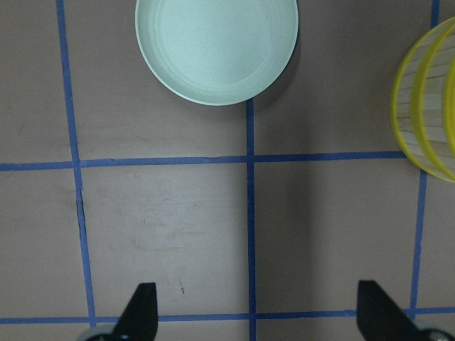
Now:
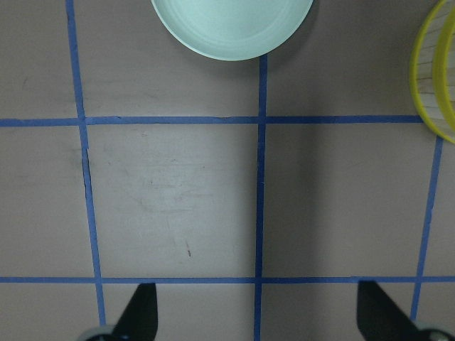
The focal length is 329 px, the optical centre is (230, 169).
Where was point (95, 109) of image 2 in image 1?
[89, 152]
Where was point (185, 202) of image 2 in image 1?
[178, 240]
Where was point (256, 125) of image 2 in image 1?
[245, 164]
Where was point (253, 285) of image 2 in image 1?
[247, 321]
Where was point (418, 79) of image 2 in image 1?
[398, 117]
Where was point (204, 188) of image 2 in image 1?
[196, 226]
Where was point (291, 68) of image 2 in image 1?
[276, 110]
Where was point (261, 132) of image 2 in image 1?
[250, 170]
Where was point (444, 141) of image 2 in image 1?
[428, 174]
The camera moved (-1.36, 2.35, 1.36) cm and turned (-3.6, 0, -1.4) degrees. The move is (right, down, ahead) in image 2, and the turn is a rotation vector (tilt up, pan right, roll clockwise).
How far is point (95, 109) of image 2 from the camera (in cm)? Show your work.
In image 1: (89, 152)
Lens distortion: small
Corrected for the turn = (89, 152) rotated by (3.6, 0, 1.4) degrees = (89, 128)
Disparity in y = 128 − 109 = 19 px
Pixels from centre = 128 − 169 = -41 px
Depth = (focal length × move down − pixels from centre × move ahead) ÷ disparity = (329 × 2.35 − (-41) × 1.36) ÷ 19 = (773.15 − (-55.76)) ÷ 19 = 828.91 ÷ 19 = 43.6 cm
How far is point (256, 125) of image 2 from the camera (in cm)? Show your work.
In image 1: (245, 164)
Lens distortion: small
Corrected for the turn = (245, 164) rotated by (3.6, 0, 1.4) degrees = (245, 144)
Disparity in y = 144 − 125 = 19 px
Pixels from centre = 144 − 169 = -25 px
Depth = (focal length × move down − pixels from centre × move ahead) ÷ disparity = (329 × 2.35 − (-25) × 1.36) ÷ 19 = (773.15 − (-34)) ÷ 19 = 807.15 ÷ 19 = 42.5 cm
